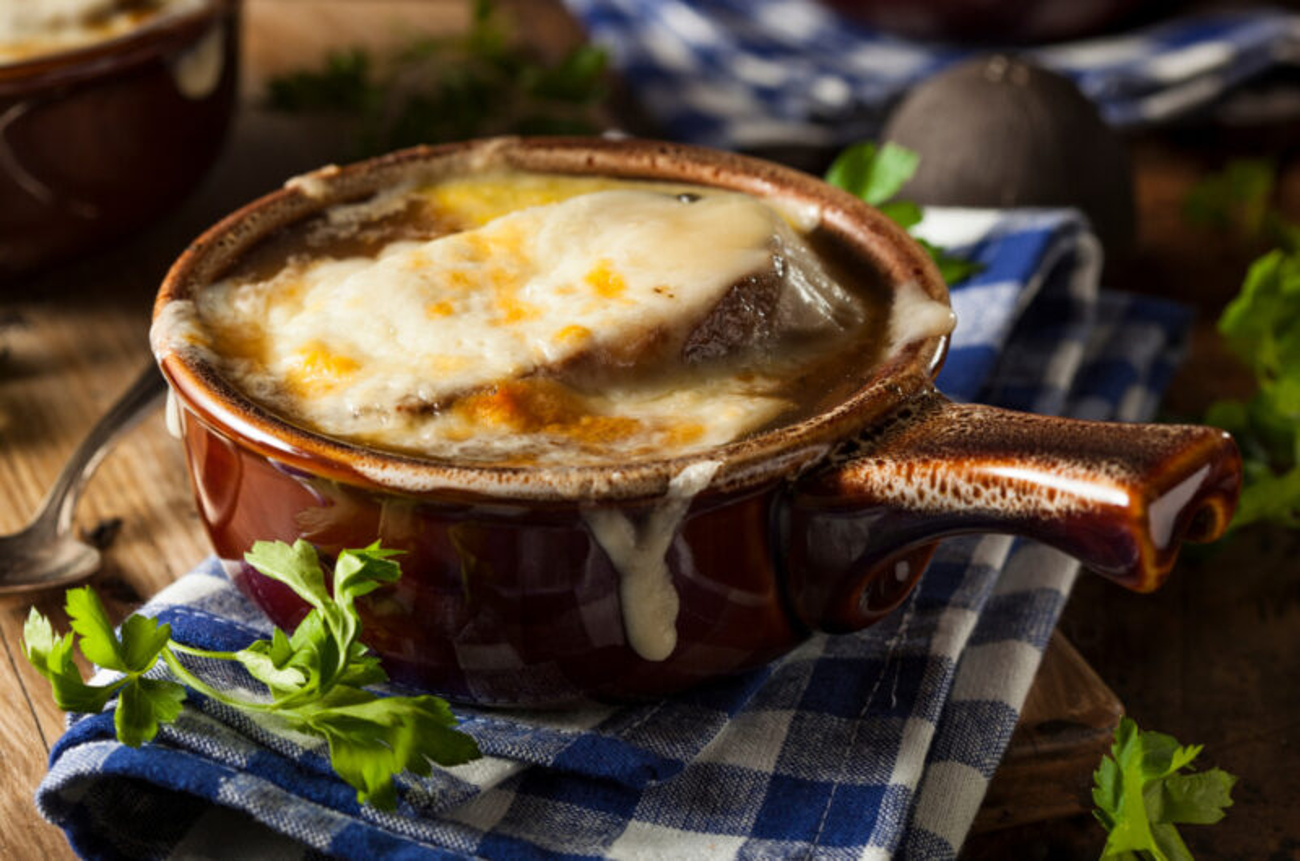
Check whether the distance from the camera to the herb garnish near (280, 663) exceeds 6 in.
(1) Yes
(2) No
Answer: 1
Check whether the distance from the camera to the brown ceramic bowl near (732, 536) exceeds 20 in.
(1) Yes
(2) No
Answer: 2
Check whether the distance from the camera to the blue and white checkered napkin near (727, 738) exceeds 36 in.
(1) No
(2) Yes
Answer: 1
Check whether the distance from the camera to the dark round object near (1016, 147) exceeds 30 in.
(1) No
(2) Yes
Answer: 1
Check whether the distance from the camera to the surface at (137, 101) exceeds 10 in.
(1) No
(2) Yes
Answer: 2
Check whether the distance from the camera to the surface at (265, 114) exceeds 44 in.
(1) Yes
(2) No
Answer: 2
